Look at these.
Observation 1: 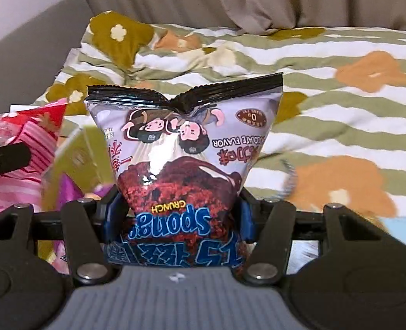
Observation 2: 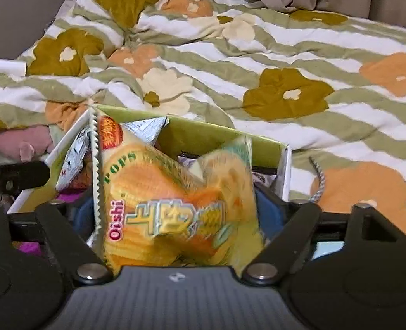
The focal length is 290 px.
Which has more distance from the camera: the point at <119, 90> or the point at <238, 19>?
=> The point at <238, 19>.
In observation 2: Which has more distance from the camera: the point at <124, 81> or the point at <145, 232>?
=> The point at <124, 81>.
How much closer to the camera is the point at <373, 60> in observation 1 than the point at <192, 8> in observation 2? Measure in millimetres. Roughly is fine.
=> 202 mm.
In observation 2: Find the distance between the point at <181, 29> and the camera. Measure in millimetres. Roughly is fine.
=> Roughly 968 mm.
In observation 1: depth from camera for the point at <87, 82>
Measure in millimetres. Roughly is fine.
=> Roughly 1159 mm.
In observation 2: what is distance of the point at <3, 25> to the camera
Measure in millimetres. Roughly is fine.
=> Roughly 895 mm.
